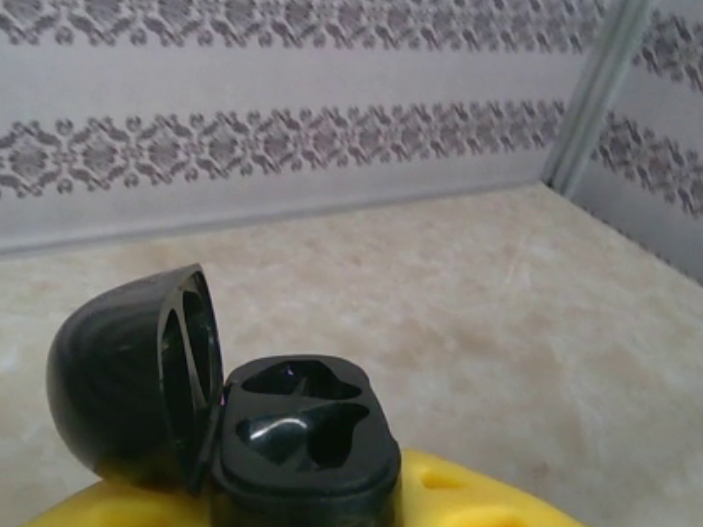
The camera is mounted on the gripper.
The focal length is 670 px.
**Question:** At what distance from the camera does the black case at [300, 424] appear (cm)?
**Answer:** 8.1 cm

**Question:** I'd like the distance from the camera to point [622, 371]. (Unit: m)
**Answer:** 0.594 m

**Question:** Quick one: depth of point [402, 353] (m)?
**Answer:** 0.549 m

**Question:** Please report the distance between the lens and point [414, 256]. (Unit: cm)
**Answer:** 68.3 cm

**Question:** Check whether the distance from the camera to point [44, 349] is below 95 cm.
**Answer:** Yes

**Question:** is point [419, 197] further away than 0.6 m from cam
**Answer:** Yes

